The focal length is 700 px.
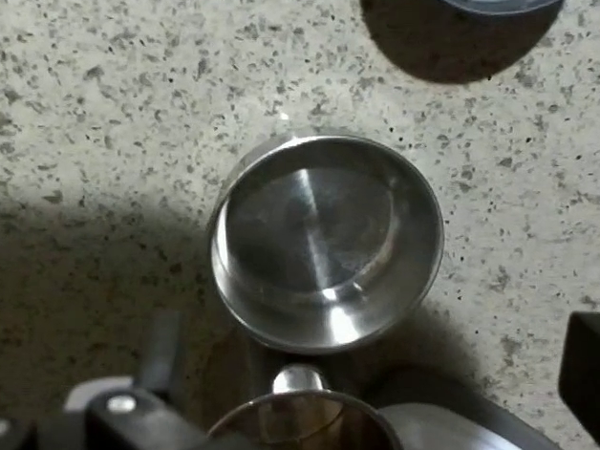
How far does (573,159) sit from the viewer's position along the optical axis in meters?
0.371

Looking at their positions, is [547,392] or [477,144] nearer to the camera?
[477,144]

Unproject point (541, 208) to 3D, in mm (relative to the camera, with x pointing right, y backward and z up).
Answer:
(125, -380, 8)

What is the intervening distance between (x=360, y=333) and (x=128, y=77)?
16.5 centimetres

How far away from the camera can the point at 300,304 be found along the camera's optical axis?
369 millimetres

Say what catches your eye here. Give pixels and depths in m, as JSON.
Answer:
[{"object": "handle", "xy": [299, 379], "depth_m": 0.336}]

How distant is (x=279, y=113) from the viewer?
338 mm

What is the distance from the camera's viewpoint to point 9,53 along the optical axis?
30.8cm

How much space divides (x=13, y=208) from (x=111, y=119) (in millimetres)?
67

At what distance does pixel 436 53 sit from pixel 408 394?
19.0 cm

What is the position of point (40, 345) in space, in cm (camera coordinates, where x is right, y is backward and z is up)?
(-14.2, -37.0, -6.6)

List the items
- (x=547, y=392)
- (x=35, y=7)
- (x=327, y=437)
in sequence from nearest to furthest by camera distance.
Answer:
(x=35, y=7)
(x=327, y=437)
(x=547, y=392)

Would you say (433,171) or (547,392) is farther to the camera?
(547,392)

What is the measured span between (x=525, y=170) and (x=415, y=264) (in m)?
0.078

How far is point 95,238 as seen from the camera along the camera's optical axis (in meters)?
0.349

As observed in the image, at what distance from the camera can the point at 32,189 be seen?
334 millimetres

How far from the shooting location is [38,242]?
0.345 metres

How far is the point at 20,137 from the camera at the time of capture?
0.323 meters
